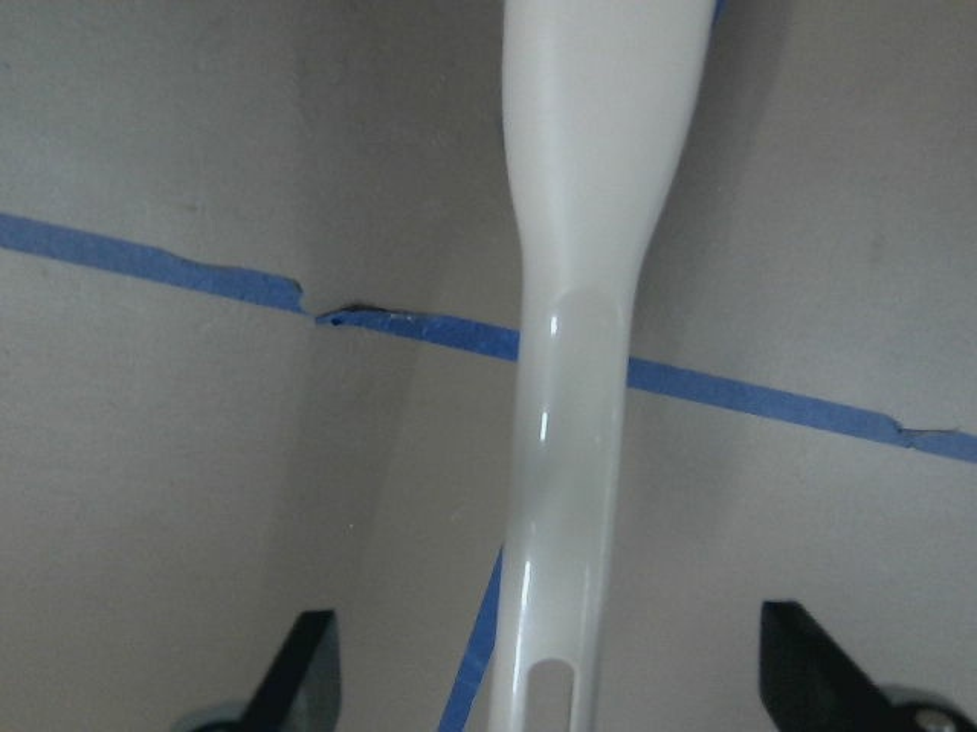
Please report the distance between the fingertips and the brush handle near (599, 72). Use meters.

0.117 meters

